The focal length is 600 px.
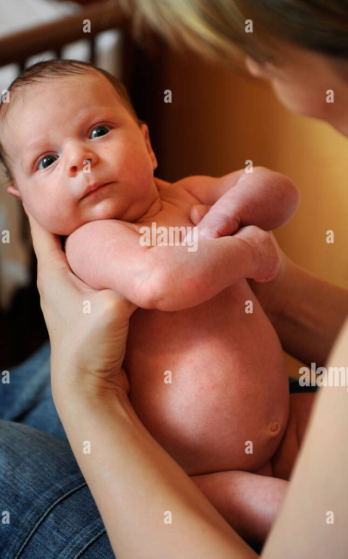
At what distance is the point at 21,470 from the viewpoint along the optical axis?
2.13ft

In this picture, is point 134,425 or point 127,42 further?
point 127,42

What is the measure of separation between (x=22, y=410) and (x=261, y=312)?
1.92 feet

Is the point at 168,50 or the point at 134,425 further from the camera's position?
the point at 168,50

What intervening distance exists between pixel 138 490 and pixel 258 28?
35 cm

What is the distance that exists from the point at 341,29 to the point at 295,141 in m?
0.68

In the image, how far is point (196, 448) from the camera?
559 millimetres

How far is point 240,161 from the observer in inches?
40.7

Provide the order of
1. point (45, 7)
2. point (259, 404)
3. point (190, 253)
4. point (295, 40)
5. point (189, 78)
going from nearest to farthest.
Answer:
point (295, 40) → point (190, 253) → point (259, 404) → point (189, 78) → point (45, 7)

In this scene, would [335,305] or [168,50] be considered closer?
[335,305]

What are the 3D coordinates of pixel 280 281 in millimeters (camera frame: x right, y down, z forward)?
(126, 2, 712)

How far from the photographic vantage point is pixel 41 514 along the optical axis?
1.98ft

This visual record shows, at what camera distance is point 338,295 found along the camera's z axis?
0.75m

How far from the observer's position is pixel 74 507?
0.61 meters

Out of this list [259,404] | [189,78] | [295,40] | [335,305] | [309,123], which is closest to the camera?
[295,40]

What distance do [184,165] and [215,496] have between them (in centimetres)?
72

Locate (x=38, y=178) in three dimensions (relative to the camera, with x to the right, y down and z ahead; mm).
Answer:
(-125, -93, 550)

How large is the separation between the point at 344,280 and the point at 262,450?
38cm

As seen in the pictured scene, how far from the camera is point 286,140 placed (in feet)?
3.29

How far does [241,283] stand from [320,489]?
0.26 m

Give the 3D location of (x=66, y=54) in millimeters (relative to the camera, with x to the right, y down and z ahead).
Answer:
(-308, -642, 1693)

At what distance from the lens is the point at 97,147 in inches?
21.5

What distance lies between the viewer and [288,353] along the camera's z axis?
765 mm
